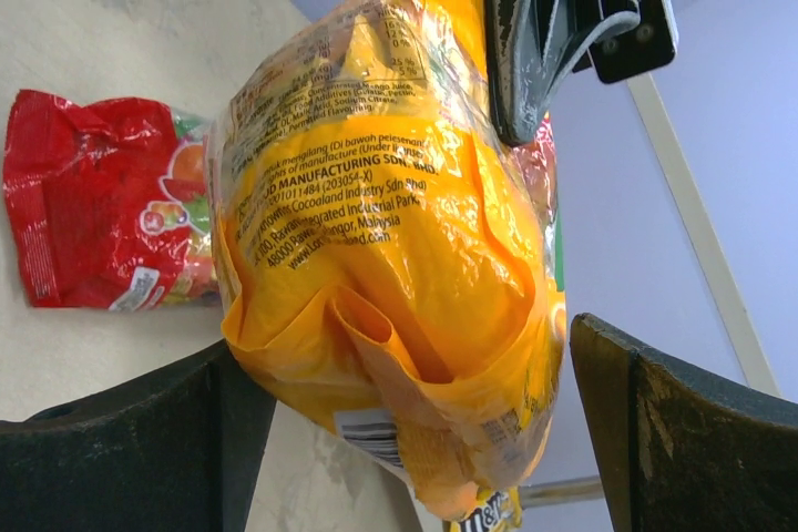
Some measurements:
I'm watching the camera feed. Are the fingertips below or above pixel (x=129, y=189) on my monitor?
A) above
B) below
B
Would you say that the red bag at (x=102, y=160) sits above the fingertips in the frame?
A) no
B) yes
B
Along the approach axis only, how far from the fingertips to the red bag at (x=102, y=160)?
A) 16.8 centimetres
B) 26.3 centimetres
A
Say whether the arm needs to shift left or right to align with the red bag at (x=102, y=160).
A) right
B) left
B
